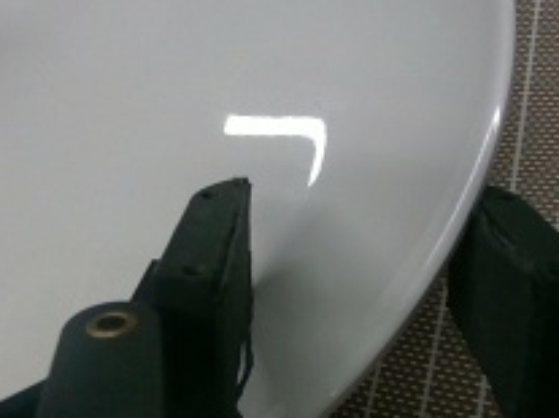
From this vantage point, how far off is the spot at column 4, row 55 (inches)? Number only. 7
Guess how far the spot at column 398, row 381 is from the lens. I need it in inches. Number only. 6
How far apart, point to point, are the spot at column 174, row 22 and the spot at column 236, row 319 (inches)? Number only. 4
